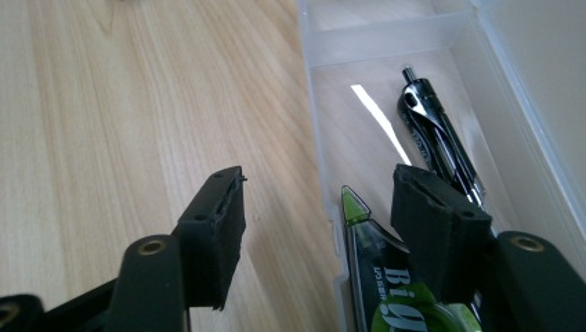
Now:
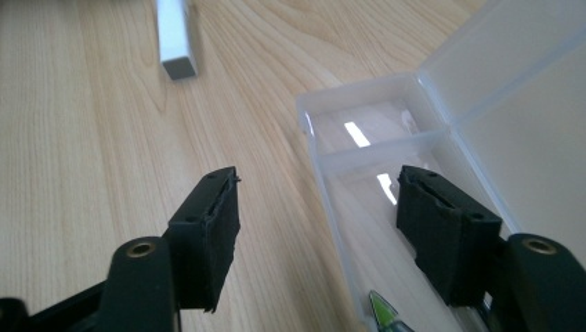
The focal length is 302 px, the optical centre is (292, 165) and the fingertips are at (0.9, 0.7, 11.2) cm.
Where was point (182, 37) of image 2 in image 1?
out of view
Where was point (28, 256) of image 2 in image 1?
out of view
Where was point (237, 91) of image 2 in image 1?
[193, 5]
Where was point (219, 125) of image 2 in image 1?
[171, 42]
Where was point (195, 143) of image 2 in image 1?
[143, 64]
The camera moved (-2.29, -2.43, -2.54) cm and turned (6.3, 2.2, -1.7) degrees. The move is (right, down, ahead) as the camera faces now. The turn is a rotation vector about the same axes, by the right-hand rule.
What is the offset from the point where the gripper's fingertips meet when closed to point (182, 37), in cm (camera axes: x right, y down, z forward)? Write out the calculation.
Match in image 1: out of view, so can't triangulate
Depth by eye ~ 19.9 cm
Right of the camera ~ -7.3 cm
Down from the camera ~ -8.6 cm
Offset = (right, down, depth) - fingertips = (-7.3, -8.6, 19.9) - (0.9, 0.7, 11.2) = (-8.2, -9.3, 8.7) cm
Between the fingers? no
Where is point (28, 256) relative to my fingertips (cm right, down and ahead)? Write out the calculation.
Match in image 1: out of view, so can't triangulate
Depth by eye ~ 15.4 cm
Right of the camera ~ -13.6 cm
Down from the camera ~ 4.7 cm
Offset = (right, down, depth) - fingertips = (-13.6, 4.7, 15.4) - (0.9, 0.7, 11.2) = (-14.5, 4.0, 4.2) cm
Between the fingers? no
